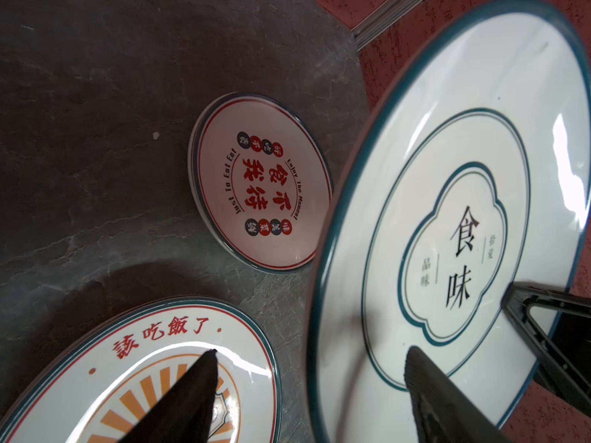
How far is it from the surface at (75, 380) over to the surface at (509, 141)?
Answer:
~0.262 metres.
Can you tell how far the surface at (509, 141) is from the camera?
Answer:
~0.110 metres.
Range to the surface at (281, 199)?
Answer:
~0.312 metres.
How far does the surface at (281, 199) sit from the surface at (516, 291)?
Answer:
~0.236 metres.
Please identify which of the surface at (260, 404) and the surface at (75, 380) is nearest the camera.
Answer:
The surface at (75, 380).
